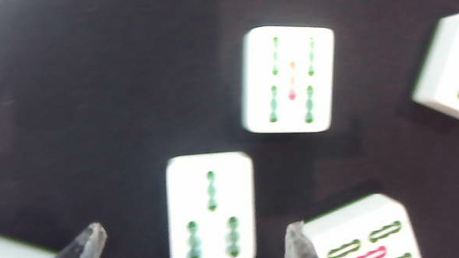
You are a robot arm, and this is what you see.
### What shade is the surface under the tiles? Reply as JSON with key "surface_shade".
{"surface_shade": "dark"}

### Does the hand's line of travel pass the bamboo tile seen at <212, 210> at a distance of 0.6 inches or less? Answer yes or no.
No

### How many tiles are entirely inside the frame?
Only one tile is entirely inside the frame.

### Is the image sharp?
No, soft and blurry

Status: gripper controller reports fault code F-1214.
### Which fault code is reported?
The reported fault code is F-1214.

